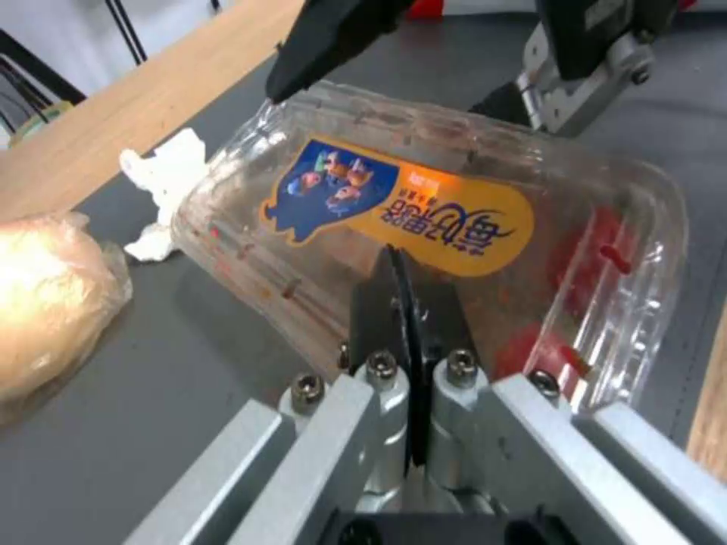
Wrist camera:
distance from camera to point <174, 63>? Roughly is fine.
19 inches
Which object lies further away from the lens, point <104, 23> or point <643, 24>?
Point <104, 23>
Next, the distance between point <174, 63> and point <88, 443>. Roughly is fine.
17 inches
